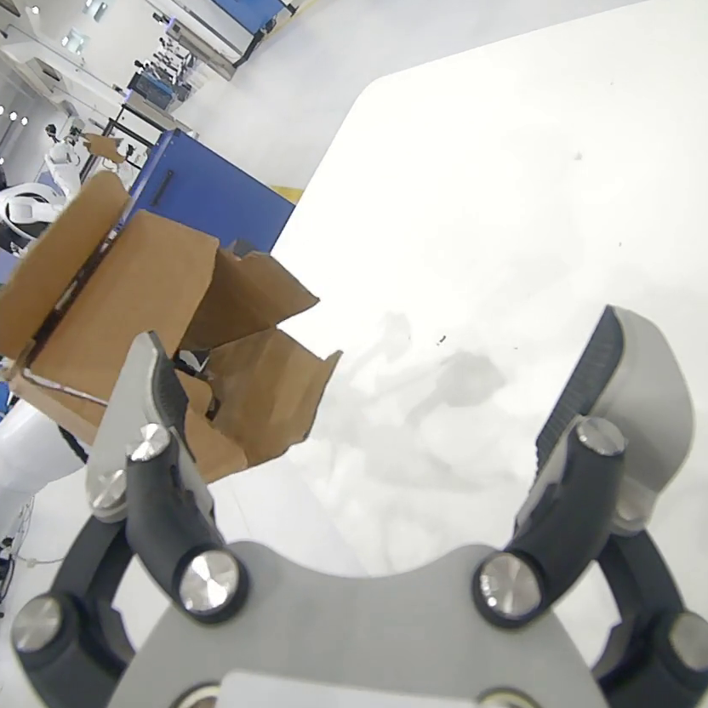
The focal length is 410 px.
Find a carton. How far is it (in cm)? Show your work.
Position in the image: (68, 316)
Edge pixels: (18, 265), (313, 420)
Apparent size = sqrt((313 - 18)^2 + (420 - 265)^2) = 333 px
Physical size: about 13.0 cm
Distance from the camera = focal length * physical size / apparent size = 410 * 13.0 / 333 = 16.0 cm
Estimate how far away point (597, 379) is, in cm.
8.2
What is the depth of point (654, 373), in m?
0.08
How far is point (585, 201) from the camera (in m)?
0.34
